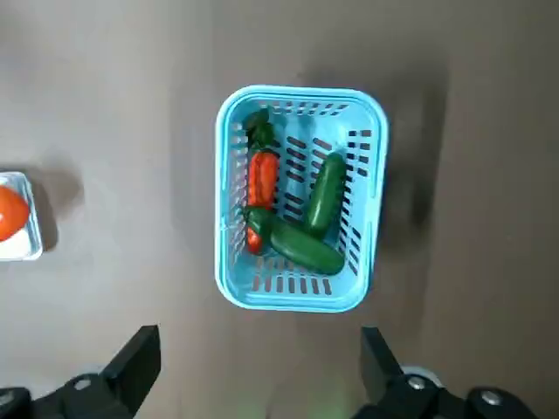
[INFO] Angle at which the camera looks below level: 78 deg
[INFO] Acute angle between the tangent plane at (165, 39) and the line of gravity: 90 deg
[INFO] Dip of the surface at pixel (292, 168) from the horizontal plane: 0 deg
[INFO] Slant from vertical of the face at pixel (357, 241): 4 deg
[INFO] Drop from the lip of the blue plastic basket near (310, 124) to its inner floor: 153 mm
